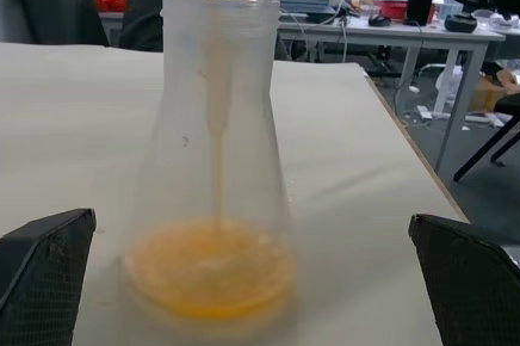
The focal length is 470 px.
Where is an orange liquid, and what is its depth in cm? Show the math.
Location: (209, 269)
Edges: (128, 269), (293, 269)
Apparent size = 293 − 128 = 165 px
Real size ≈ 8.4 cm
Depth = focal length × real size ÷ apparent size = 470 × 8.4 ÷ 165 = 23.9 cm
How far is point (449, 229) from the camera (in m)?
0.087
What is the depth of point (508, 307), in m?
0.069
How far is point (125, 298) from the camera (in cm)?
22.1
